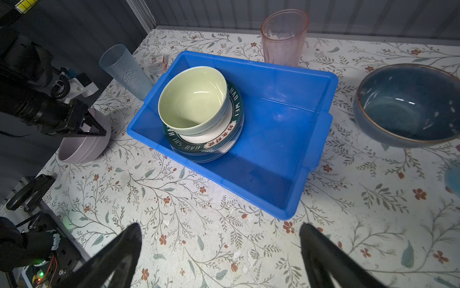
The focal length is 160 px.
> Which side, right or left, should the arm veer to deliberately nudge the grey-blue bowl located at (406, 105)?
Right
> Which thirds line would the grey-blue bowl located at (406, 105) have to cross the centre of the frame to reach: right or left?
Left
